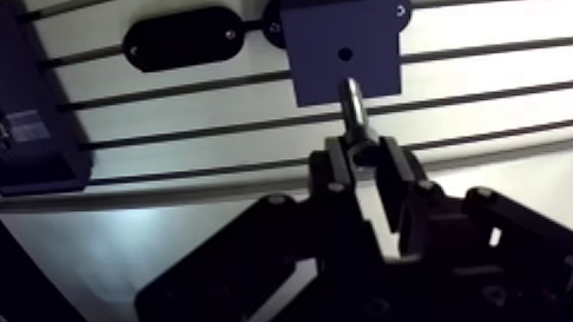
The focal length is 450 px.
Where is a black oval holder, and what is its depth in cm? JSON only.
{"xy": [180, 41], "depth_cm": 35.4}
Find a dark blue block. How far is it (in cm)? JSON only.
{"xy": [340, 19], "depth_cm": 27.9}
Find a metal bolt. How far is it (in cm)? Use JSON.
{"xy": [353, 109], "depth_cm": 18.7}
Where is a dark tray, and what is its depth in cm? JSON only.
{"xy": [0, 85], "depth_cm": 38.8}
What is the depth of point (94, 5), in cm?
34.9
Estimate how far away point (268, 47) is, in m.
0.372
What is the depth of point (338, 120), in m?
0.415
